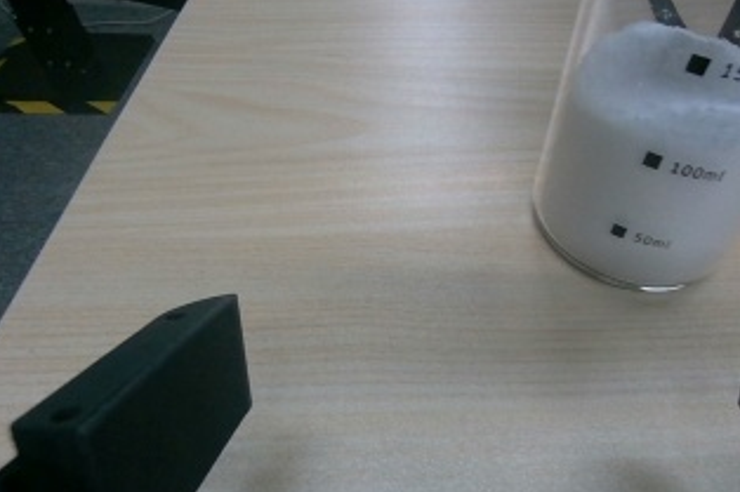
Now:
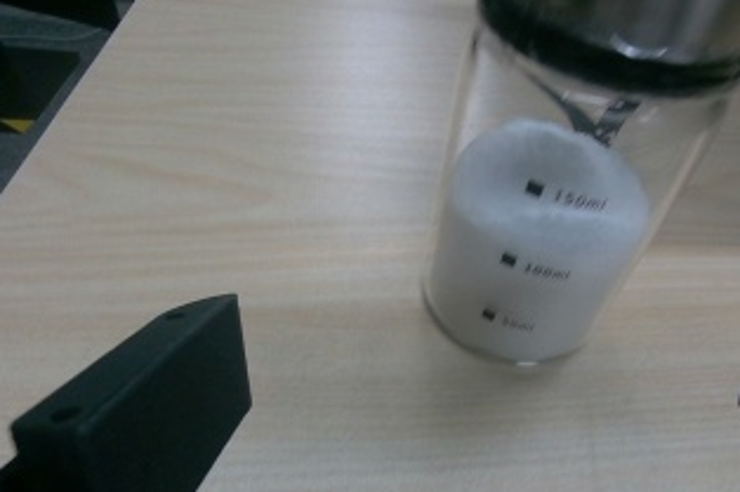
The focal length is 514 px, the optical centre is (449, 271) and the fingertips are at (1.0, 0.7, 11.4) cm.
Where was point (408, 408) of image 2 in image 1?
[525, 333]
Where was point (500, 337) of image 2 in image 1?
[630, 257]
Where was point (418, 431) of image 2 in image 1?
[533, 356]
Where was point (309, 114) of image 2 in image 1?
[398, 48]
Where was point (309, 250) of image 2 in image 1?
[411, 178]
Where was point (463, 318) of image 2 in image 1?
[586, 238]
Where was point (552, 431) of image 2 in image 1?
[672, 360]
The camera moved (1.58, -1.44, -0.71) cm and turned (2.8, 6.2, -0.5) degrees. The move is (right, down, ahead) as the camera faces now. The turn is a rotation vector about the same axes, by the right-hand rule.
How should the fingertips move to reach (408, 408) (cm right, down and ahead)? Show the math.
In image 1: (525, 333)
Lens distortion: small
Without the rotation = (525, 333) rotated by (-2.8, -6.2, 0.5) degrees = (469, 358)
Shift in x = 469 − 408 = 61 px
Pixels from centre = 469 − 449 = 20 px
Depth = (focal length × move right − pixels from centre × move ahead) / shift = (514 × 1.58 − 20 × (-0.71)) / 61 = (812.12 − (-14.2)) / 61 = 826.32 / 61 = 13.5 cm
Right of the camera = (x − centre x) × depth / focal length = (408 − 449) × 13.5 / 514 = -1.1 cm
Down from the camera = (y − centre y) × depth / focal length = (408 − 271) × 13.5 / 514 = 3.6 cm
Offset = (right, down, depth) − fingertips = (-1.1, 3.6, 13.5) − (1.0, 0.7, 11.4) = (-2.1, 2.9, 2.1) cm
Between the fingers? no
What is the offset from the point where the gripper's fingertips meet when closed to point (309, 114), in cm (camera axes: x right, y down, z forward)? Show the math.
In image 1: (398, 48)
Lens distortion: small
Without the rotation = (398, 48) rotated by (-2.8, -6.2, 0.5) degrees = (344, 73)
Shift in y = 73 − 114 = -41 px
Pixels from centre = 73 − 271 = -198 px
Depth = (focal length × move down − pixels from centre × move ahead) / shift = (514 × (-1.44) − (-198) × (-0.71)) / (-41) = (-740.16 − 140.58) / (-41) = -880.74 / (-41) = 21.5 cm
Right of the camera = (x − centre x) × depth / focal length = (309 − 449) × 21.5 / 514 = -5.9 cm
Down from the camera = (y − centre y) × depth / focal length = (114 − 271) × 21.5 / 514 = -6.6 cm
Offset = (right, down, depth) − fingertips = (-5.9, -6.6, 21.5) − (1.0, 0.7, 11.4) = (-6.9, -7.3, 10.1) cm
Between the fingers? no
